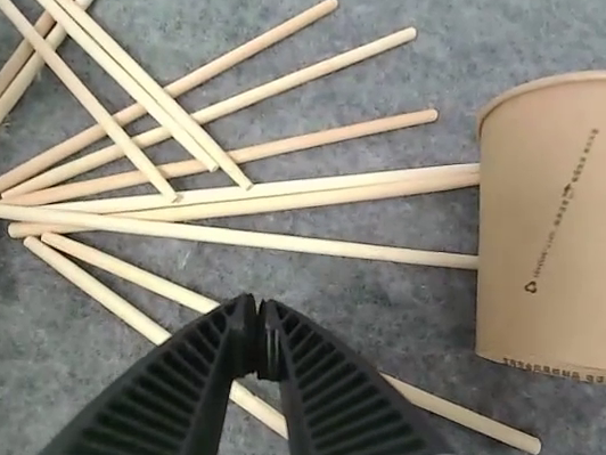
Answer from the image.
Which one's nearer, the surface at (537, 188) or the surface at (150, 421)? Answer: the surface at (150, 421)
How far away from the viewer does the surface at (11, 120) sit? Measure in centimeters. Answer: roughly 20.5 centimeters
Which object, the surface at (146, 265) or the surface at (580, 172), has more distance to the camera? Answer: the surface at (146, 265)
Distance between the surface at (150, 421) and the surface at (11, 120) please
Measure in centimeters. Answer: roughly 16.7 centimeters
Need depth of the surface at (60, 281) from the camera. Measure in centimeters. Answer: roughly 18.3 centimeters
Report the depth value at the surface at (467, 407). Measure in centimeters. Answer: roughly 18.1 centimeters
